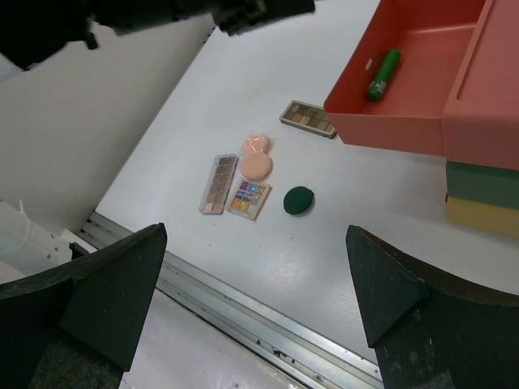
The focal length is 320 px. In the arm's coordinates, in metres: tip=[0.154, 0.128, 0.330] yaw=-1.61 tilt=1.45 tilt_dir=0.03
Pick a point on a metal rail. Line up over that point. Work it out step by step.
Metal rail: at (268, 320)
Spot straight below the gripper: (385, 330)
Gap right in the image: about -0.163 m
Gap up in the image: about 0.024 m
Image right, in the arm's axes = (cos(yaw), sin(yaw)) = (cos(-1.61), sin(-1.61)) = (-0.039, -0.999)
Image up, in the arm's axes = (-sin(yaw), cos(yaw)) = (0.999, -0.039)
Move = gap right * image right + gap up * image up = -0.163 * (-0.039, -0.999) + 0.024 * (0.999, -0.039) = (0.030, 0.162) m
Target = tip + move = (0.154, 0.128) + (0.030, 0.162) = (0.184, 0.290) m
Distance to move = sqrt(0.030^2 + 0.162^2) = 0.165 m
Lined up already (within 0.02 m)? 0.165 >= 0.02, so no
